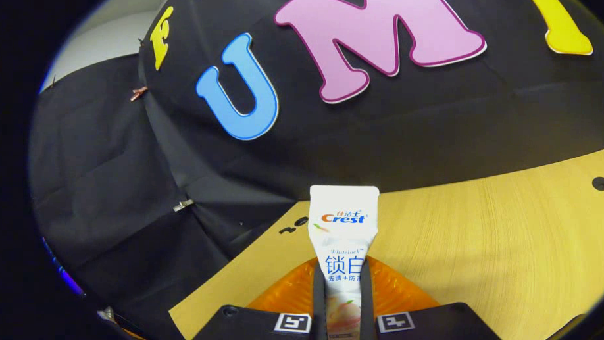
the white toothpaste tube seen at (343, 233) observed depth: 12.6 cm
far object the point at (242, 138) vs the point at (486, 193): The point at (242, 138)
the point at (291, 127) camera depth: 55.8 cm
the point at (261, 113) distance to camera: 56.7 cm
the point at (294, 226) depth (from camera): 66.5 cm
the point at (389, 59) depth: 32.6 cm
